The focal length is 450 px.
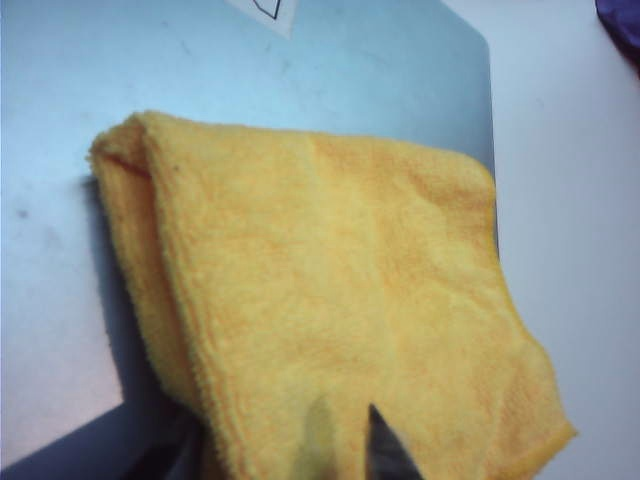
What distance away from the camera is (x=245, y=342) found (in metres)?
0.107

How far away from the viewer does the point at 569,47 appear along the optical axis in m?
0.439

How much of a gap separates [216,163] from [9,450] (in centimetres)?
8.2

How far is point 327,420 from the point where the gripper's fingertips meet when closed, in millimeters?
26

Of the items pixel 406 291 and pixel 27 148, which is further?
pixel 406 291

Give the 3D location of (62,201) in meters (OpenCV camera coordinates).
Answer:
(-0.072, -0.011, 0.123)

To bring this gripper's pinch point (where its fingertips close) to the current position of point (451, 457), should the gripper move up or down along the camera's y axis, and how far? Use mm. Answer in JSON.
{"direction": "down", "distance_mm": 30}

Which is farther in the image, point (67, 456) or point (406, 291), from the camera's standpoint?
point (406, 291)

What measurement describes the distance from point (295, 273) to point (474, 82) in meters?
0.200

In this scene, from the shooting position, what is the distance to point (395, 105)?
219mm

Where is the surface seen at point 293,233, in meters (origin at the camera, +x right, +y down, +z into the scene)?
(-0.010, -0.002, 0.130)

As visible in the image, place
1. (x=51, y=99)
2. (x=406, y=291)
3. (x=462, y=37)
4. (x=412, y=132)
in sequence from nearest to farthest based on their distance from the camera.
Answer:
(x=51, y=99)
(x=406, y=291)
(x=412, y=132)
(x=462, y=37)

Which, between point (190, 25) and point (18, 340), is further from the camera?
point (190, 25)

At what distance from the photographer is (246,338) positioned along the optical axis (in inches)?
4.25

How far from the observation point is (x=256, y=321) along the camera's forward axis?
0.112 m

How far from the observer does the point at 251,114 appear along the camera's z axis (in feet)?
0.550

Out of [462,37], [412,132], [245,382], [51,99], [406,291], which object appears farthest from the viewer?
[462,37]

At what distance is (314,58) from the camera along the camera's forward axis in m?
0.196

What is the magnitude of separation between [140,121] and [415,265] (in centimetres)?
10.0

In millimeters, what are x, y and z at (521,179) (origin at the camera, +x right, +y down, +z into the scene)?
(131, -42, 309)

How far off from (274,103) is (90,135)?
6.8cm

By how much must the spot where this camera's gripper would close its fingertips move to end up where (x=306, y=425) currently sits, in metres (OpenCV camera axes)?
(0.004, 0.008, 0.018)

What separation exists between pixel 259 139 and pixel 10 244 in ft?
0.227

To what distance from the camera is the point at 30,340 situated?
110 millimetres

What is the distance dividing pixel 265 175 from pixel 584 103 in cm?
39.8

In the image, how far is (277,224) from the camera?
0.415 feet

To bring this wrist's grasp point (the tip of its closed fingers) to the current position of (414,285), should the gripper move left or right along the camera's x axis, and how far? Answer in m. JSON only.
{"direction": "right", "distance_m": 0.040}
